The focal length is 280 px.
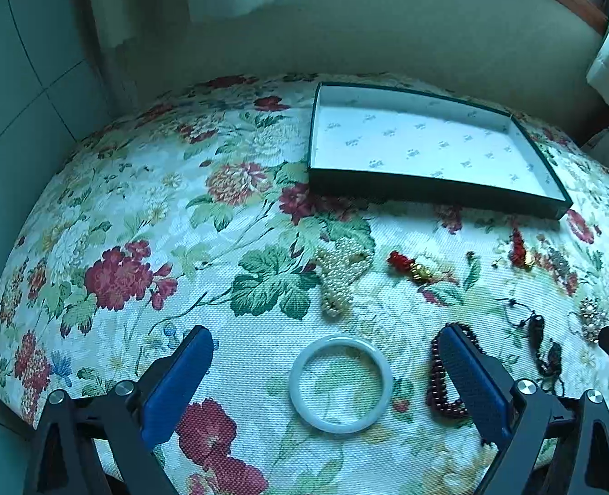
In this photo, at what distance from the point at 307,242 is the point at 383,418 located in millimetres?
155

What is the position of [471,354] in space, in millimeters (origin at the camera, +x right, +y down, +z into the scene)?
(62, 40, 86)

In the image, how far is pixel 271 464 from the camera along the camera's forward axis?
14.4 centimetres

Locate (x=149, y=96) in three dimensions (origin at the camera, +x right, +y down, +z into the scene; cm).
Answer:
(-41.3, -39.2, 57.7)

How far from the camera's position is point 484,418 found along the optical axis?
65 mm

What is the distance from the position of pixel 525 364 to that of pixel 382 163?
0.844 ft

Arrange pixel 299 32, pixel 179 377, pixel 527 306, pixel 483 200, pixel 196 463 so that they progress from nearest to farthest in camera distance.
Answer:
1. pixel 179 377
2. pixel 196 463
3. pixel 527 306
4. pixel 483 200
5. pixel 299 32

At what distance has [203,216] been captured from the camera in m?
0.27

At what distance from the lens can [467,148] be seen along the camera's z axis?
12.91 inches

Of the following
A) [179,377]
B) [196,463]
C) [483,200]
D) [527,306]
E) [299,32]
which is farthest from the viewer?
[299,32]

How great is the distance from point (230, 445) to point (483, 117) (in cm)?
53.7

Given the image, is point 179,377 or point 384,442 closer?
point 179,377

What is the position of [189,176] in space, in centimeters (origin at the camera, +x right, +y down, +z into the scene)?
(-13.5, -8.2, 30.2)

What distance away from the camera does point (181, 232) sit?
0.26 metres

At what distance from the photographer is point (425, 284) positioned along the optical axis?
8.56 inches

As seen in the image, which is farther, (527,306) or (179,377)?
(527,306)

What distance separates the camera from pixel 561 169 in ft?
1.05

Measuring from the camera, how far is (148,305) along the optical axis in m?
0.21

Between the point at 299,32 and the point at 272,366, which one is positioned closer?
the point at 272,366

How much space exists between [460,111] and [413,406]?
426 millimetres

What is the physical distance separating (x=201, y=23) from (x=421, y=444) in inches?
29.87

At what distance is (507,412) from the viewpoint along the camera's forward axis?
56mm

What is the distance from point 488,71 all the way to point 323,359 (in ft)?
2.35
